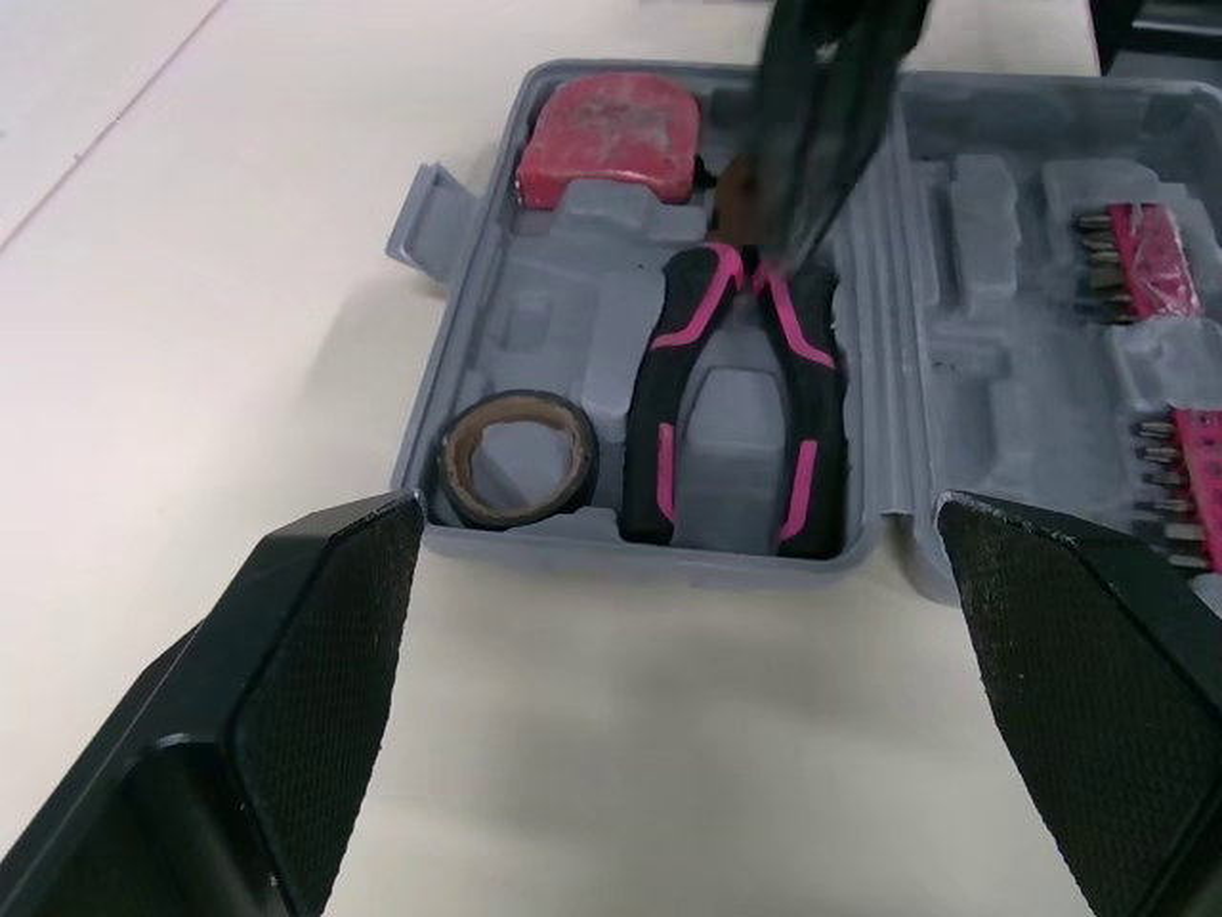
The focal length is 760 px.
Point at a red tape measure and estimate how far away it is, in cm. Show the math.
Location: (611, 140)
Opposite edges: (527, 141), (697, 141)
Apparent size = 697 - 527 = 170 px
True size ≈ 5.8 cm
Depth = focal length · true size / apparent size = 760 · 5.8 / 170 = 25.9 cm
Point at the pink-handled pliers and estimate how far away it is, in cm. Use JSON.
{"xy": [816, 411], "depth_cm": 19.6}
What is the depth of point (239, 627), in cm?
6.2
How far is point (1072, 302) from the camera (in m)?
0.22
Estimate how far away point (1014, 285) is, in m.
0.22
